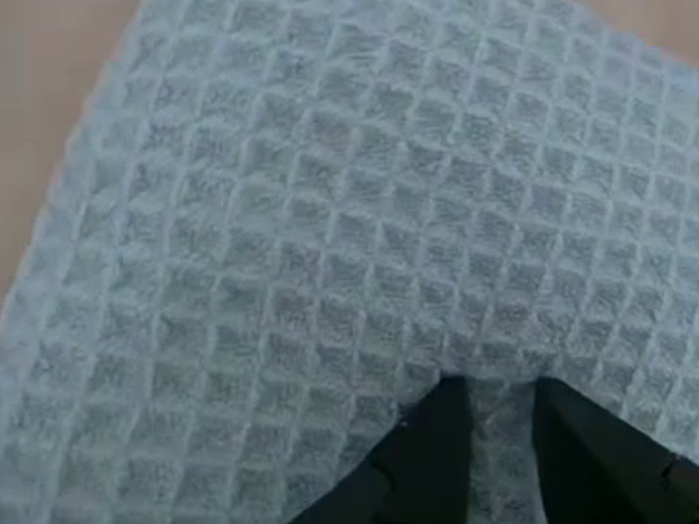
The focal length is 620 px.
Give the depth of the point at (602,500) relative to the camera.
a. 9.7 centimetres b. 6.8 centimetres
b
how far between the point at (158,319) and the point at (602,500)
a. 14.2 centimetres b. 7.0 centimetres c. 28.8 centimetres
b
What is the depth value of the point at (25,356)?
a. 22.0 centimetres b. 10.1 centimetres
b
